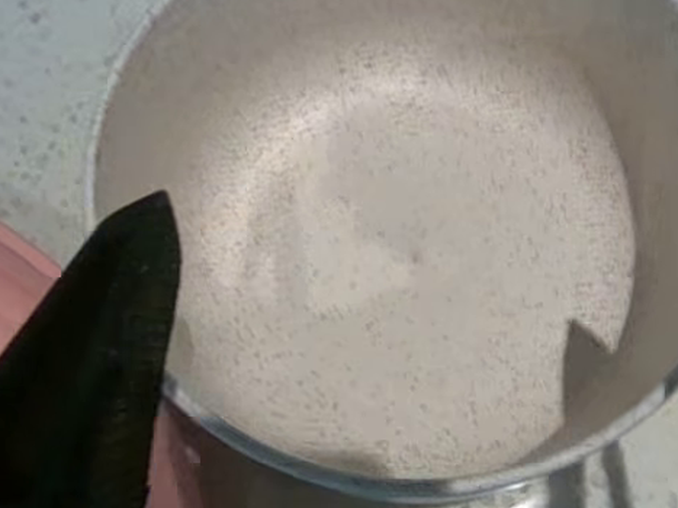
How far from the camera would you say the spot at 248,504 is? About 19.5 cm.
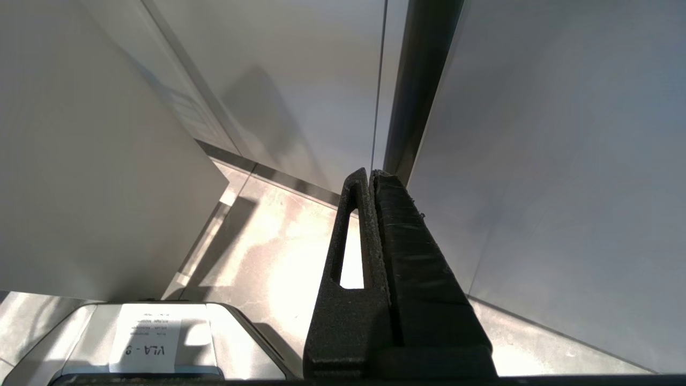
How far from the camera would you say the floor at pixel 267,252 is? About 82.6 cm.
